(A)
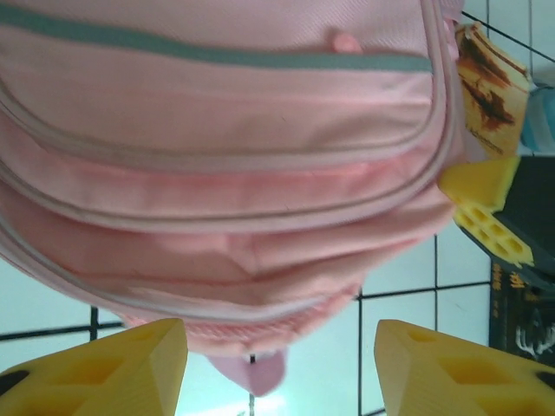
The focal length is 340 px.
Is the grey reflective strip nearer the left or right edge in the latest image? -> left
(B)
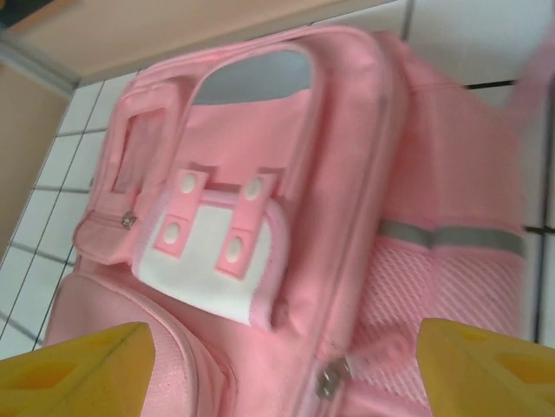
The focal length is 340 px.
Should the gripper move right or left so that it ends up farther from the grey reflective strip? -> left
